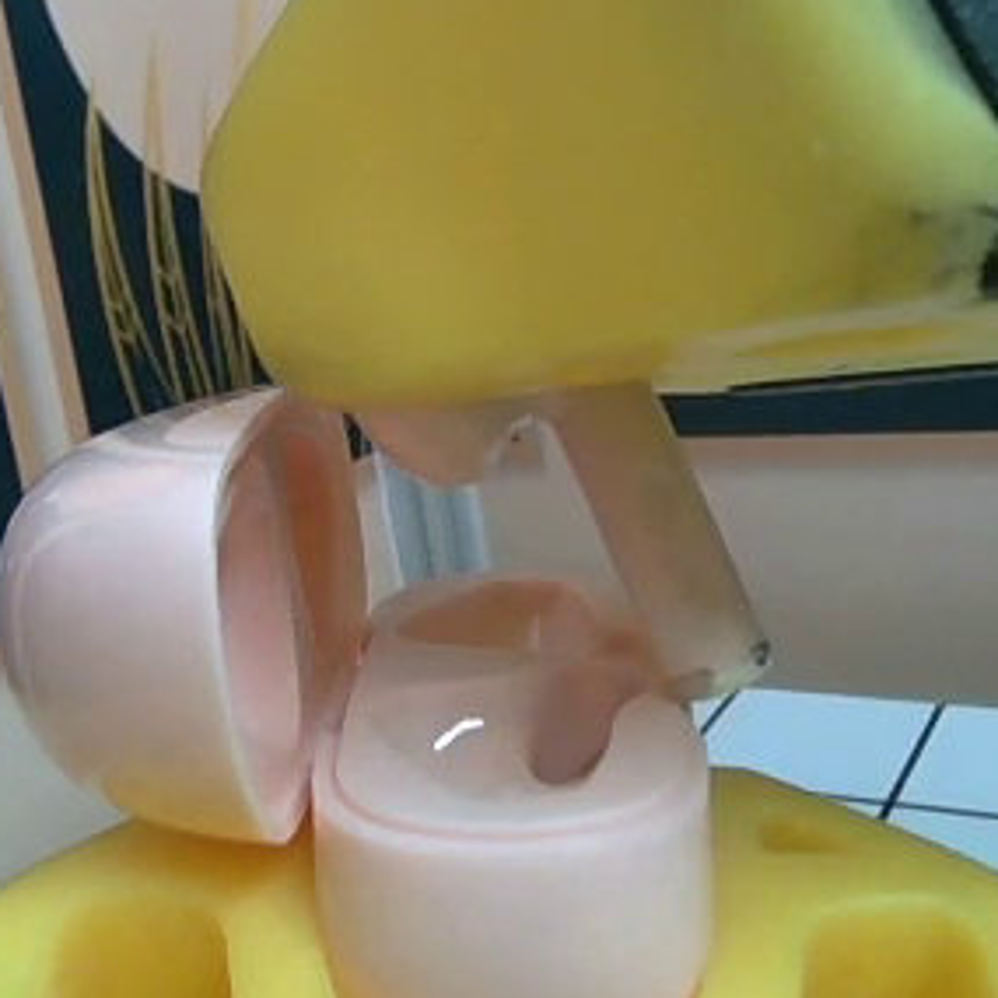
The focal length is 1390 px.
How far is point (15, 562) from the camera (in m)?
0.07
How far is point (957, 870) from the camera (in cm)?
7.3
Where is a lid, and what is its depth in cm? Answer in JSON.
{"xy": [180, 565], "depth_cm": 6.8}
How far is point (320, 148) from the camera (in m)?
0.07
